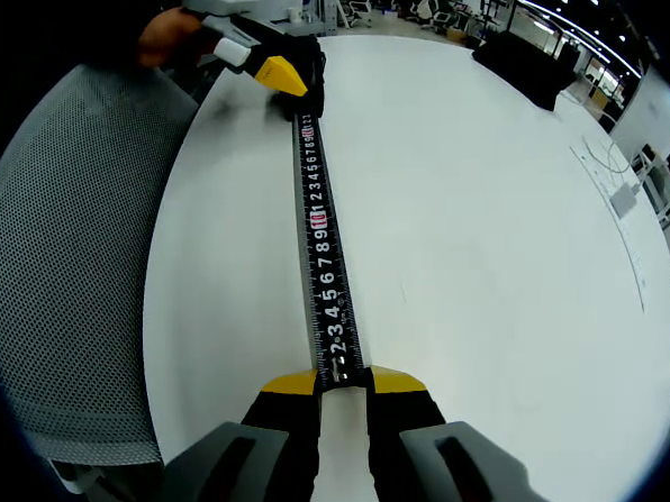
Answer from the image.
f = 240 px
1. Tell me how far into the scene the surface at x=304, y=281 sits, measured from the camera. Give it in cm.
About 14.8 centimeters from the camera.
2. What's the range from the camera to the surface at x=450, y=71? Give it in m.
About 0.298 meters.
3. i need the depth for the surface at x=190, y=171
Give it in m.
I'd say 0.202 meters.
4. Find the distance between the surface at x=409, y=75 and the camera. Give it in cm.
Estimated at 27.5 centimeters.
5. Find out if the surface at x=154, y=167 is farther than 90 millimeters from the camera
Yes
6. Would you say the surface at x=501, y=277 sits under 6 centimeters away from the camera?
No
